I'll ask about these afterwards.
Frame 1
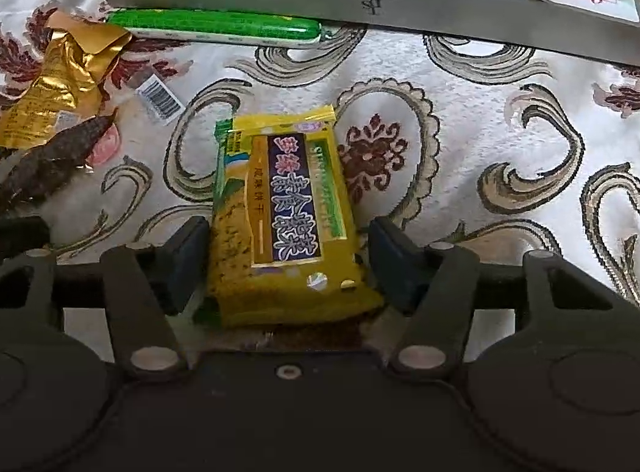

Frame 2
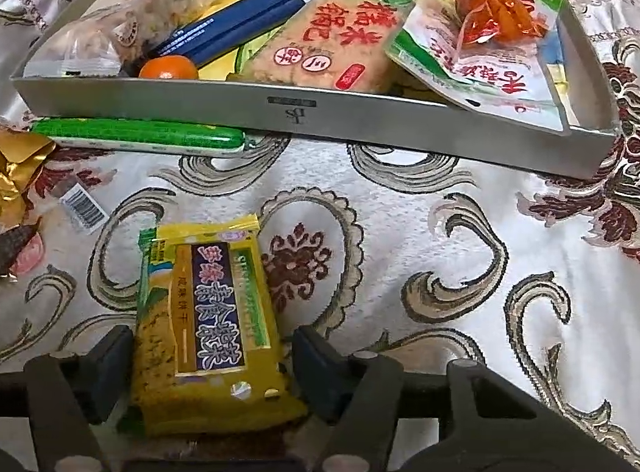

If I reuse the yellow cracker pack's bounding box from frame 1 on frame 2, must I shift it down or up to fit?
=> down
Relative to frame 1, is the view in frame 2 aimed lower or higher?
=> higher
